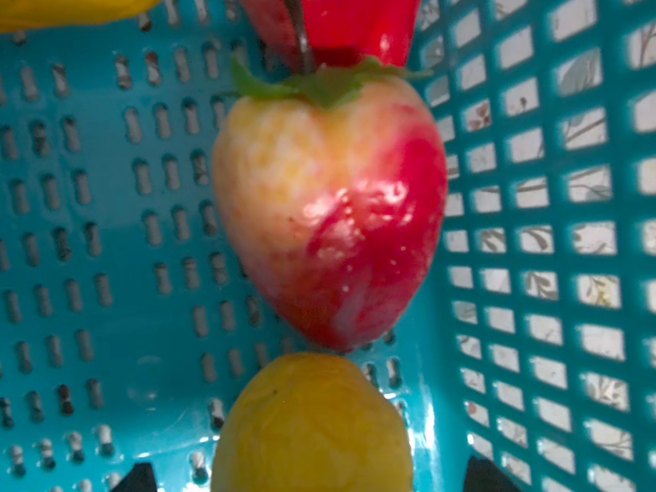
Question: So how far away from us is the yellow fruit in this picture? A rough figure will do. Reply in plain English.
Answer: 0.08 m or so.

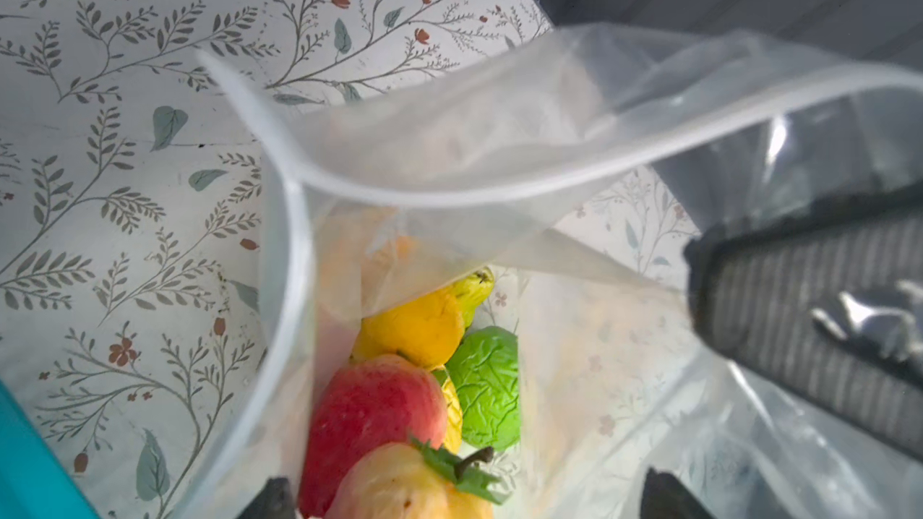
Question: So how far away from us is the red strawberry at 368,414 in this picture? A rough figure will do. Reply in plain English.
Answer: 0.21 m or so.

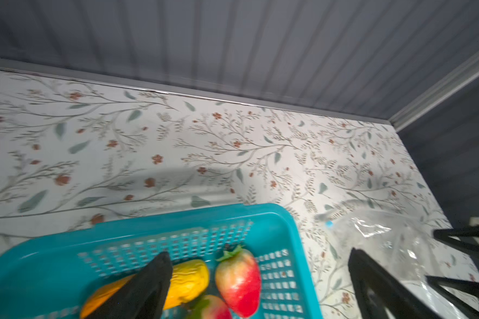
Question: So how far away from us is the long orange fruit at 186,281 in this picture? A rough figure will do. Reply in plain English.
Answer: 0.21 m or so.

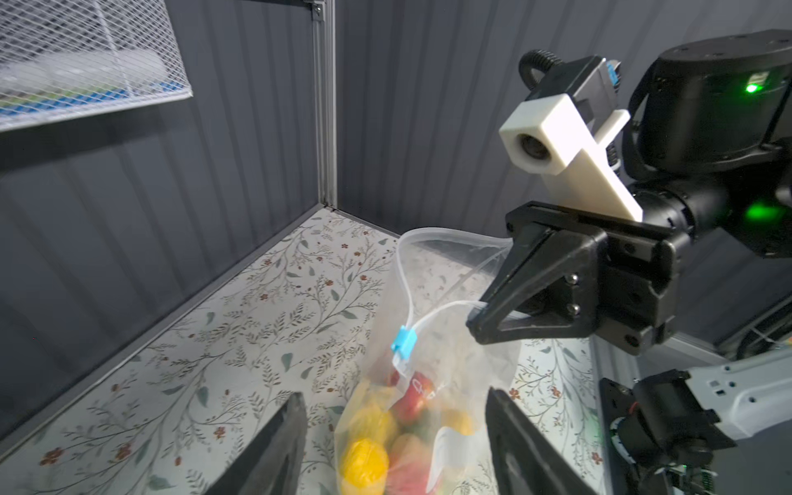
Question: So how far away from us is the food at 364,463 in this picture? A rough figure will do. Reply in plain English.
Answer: 0.28 m or so.

